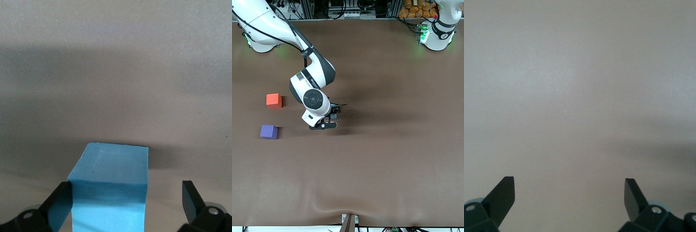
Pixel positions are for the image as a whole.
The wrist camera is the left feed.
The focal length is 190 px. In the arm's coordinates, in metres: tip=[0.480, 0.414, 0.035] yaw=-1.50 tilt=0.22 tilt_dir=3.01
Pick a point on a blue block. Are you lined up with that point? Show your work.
Blue block: pixel (111, 184)
Spot straight below the gripper: (127, 184)
Error right in the image ≈ -0.010 m
Error up in the image ≈ 0.016 m
Image right, in the arm's axes = (cos(yaw), sin(yaw)) = (cos(-1.50), sin(-1.50)) = (0.071, -0.997)
Image up, in the arm's axes = (-sin(yaw), cos(yaw)) = (0.997, 0.071)
Move = error right × image right + error up × image up = -0.010 × (0.071, -0.997) + 0.016 × (0.997, 0.071) = (0.015, 0.011) m
Goal = tip + move = (0.480, 0.414) + (0.015, 0.011) = (0.495, 0.425) m
Length of the move = √(0.015² + 0.011²) = 0.019 m
Lined up (within 0.02 m)? 0.019 < 0.02, so yes
